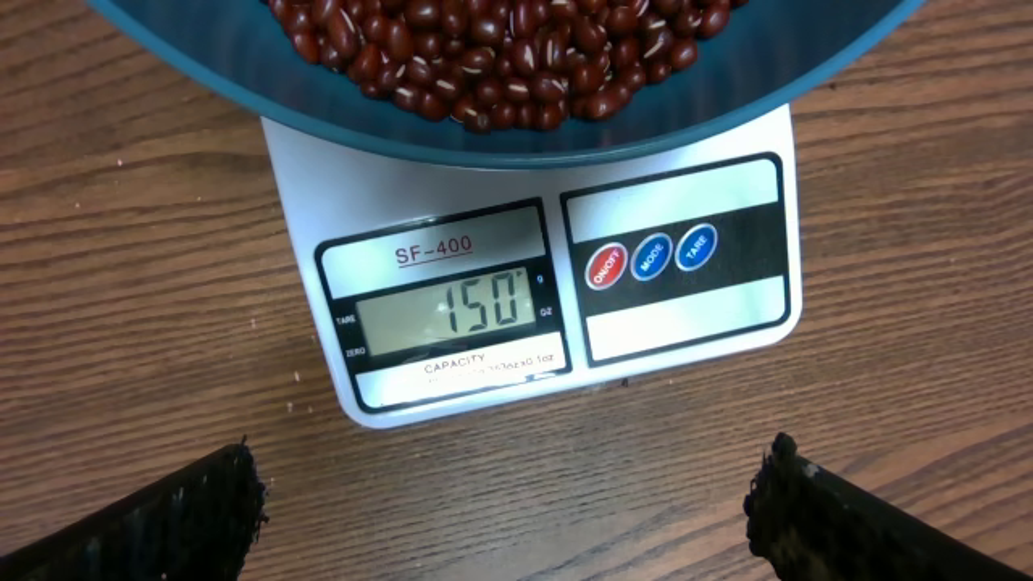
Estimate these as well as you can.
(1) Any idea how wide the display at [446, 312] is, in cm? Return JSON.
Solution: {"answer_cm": 1.8}
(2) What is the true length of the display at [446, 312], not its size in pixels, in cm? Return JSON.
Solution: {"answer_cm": 5.2}
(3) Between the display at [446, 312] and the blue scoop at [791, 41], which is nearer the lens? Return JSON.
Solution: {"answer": "blue scoop"}
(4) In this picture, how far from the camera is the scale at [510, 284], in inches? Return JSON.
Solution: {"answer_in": 6.3}
